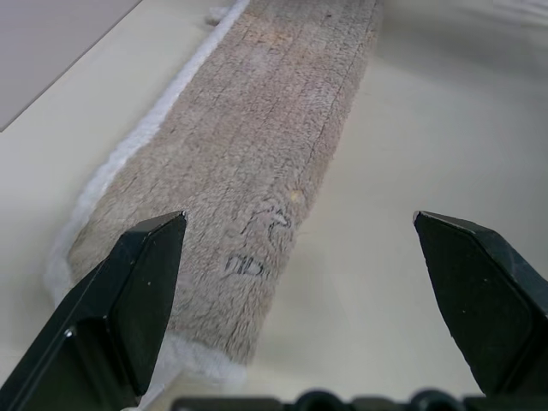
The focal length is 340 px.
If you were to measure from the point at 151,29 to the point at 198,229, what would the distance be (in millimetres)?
187

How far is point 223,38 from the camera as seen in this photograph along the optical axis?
0.844ft

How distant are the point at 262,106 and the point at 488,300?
0.183 m

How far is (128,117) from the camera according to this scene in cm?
21.5

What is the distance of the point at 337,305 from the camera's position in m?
0.159

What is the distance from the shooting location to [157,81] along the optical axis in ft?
0.768

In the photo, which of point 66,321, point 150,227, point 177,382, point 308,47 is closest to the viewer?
point 66,321

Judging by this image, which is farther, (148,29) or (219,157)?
(148,29)

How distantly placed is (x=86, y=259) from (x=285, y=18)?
0.774 ft

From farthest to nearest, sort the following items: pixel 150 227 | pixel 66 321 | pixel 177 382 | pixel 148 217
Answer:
1. pixel 148 217
2. pixel 177 382
3. pixel 150 227
4. pixel 66 321

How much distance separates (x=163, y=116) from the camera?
0.216m

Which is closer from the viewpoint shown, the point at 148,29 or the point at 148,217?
the point at 148,217

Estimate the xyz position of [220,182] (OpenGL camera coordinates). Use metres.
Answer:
(-0.030, 0.014, -0.191)

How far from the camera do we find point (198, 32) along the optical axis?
0.262 m

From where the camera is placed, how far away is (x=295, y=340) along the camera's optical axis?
15.0 centimetres

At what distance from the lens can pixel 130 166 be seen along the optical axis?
0.194 meters

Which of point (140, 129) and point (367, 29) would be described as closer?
point (140, 129)

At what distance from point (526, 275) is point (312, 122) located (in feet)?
0.563

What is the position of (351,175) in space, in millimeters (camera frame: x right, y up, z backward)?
(47, 19, -205)

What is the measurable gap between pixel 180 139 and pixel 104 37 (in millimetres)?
130

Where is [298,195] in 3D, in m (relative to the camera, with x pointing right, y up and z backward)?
(0.014, 0.006, -0.192)

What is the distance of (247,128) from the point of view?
8.39 inches
